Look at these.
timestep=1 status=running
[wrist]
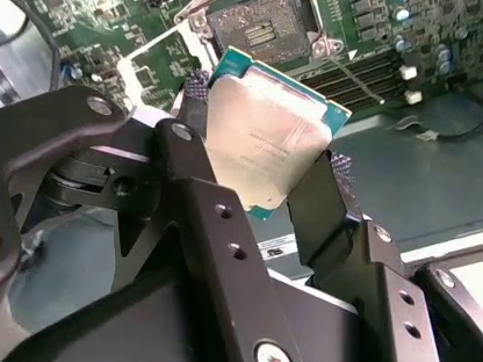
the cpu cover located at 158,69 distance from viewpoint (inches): 13
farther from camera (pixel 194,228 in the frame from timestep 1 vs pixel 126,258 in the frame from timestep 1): pixel 126,258 in the frame from timestep 1
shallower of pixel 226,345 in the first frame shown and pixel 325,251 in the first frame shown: pixel 226,345 in the first frame shown
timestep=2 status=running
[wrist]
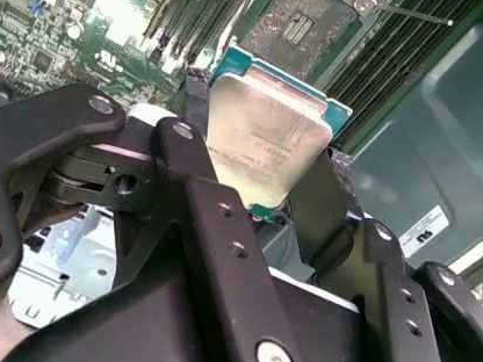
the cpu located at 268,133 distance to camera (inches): 6
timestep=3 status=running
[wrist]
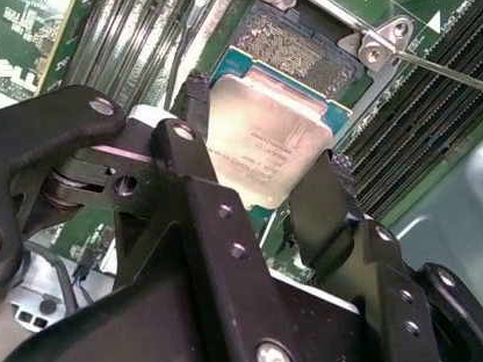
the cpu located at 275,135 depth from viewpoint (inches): 6
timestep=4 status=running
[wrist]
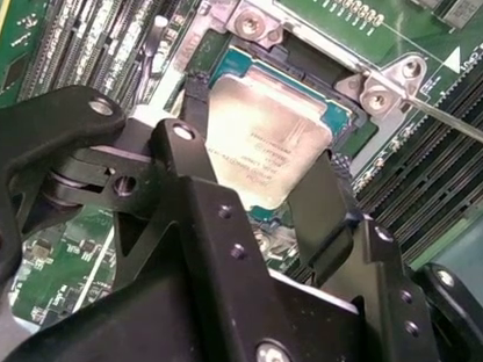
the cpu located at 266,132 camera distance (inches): 6
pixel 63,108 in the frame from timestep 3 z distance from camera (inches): 4
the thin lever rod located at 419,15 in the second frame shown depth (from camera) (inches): 11
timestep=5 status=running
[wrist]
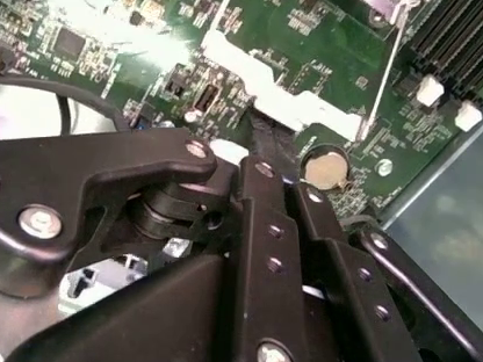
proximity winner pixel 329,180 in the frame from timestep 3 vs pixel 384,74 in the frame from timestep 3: pixel 329,180 in the frame from timestep 3
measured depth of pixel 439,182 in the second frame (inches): 10
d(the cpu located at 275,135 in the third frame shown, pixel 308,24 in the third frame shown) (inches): 2
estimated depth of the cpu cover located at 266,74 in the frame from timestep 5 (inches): 7
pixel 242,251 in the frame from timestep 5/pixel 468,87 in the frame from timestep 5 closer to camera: pixel 242,251 in the frame from timestep 5
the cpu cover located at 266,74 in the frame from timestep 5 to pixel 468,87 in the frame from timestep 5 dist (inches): 3
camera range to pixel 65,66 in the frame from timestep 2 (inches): 12
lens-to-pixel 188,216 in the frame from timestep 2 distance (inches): 3
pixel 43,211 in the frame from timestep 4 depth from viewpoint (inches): 4
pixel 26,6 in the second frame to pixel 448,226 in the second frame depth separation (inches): 2
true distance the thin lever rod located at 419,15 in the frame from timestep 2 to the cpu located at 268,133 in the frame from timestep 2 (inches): 8
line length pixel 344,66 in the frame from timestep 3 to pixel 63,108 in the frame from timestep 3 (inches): 5
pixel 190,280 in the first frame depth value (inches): 3
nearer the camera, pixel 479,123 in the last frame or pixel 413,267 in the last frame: pixel 413,267 in the last frame
